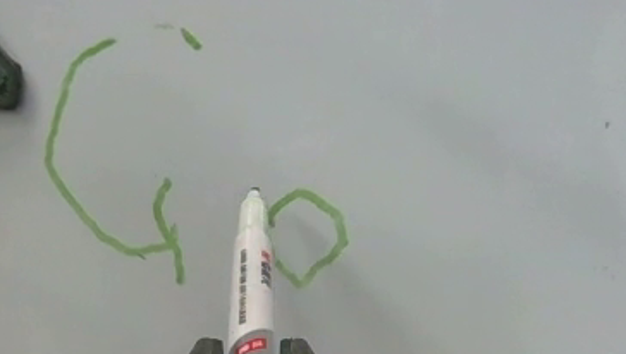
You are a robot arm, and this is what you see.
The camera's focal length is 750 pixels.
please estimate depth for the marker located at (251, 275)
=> The marker located at (251, 275) is at a depth of 6.8 inches.
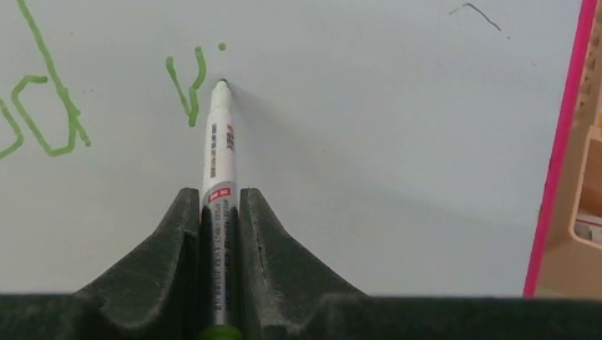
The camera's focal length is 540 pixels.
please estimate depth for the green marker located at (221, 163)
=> The green marker located at (221, 163) is at a depth of 6.4 inches.
